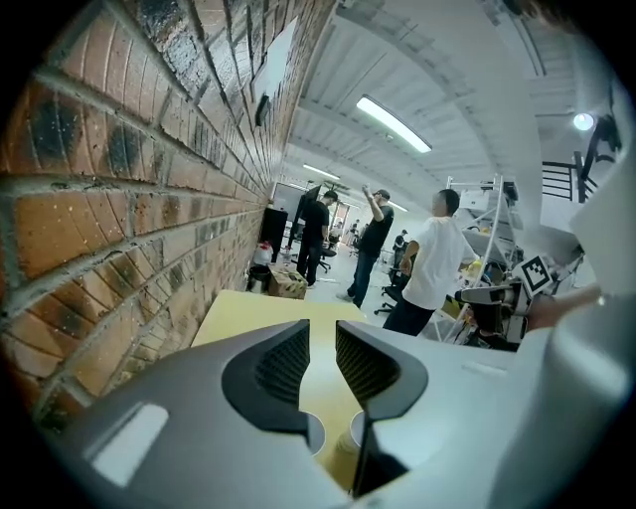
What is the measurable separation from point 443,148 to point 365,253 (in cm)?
232.9

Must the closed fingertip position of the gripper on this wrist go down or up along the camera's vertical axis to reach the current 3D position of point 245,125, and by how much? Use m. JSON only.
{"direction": "up", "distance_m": 0.413}

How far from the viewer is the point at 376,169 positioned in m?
3.743

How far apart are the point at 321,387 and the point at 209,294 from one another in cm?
42.0

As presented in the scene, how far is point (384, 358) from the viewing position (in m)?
0.064

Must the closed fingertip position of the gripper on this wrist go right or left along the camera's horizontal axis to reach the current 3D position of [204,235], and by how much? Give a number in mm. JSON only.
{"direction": "left", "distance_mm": 288}

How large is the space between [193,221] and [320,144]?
3.975 m

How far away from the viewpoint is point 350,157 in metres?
3.548

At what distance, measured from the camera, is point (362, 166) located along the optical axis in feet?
12.614

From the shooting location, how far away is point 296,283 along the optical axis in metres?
1.737

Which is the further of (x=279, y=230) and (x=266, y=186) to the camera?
(x=279, y=230)

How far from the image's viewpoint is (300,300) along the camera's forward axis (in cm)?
63.0

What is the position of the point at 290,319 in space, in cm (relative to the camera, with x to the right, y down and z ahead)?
(-10.5, 24.8, 49.0)

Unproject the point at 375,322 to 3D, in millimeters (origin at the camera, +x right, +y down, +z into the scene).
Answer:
(740, 1008, 1856)

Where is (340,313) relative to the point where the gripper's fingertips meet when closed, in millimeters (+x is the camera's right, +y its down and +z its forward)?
(76, 226, 502)

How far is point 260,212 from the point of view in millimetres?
1769

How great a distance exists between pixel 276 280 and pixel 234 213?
123.8cm

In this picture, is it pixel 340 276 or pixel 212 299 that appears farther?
pixel 340 276

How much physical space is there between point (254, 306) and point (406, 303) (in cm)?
95.5

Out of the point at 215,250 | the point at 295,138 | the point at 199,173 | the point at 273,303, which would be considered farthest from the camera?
the point at 295,138

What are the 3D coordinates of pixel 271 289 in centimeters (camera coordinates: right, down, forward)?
(-60.2, 50.6, 176.1)

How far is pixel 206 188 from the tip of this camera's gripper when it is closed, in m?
0.339

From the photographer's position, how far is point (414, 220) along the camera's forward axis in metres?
4.622

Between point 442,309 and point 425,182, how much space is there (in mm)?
3483

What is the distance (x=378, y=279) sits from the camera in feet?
12.266

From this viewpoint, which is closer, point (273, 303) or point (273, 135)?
point (273, 303)

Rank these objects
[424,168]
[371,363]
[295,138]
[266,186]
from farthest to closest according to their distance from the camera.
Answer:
[295,138] > [424,168] > [266,186] > [371,363]
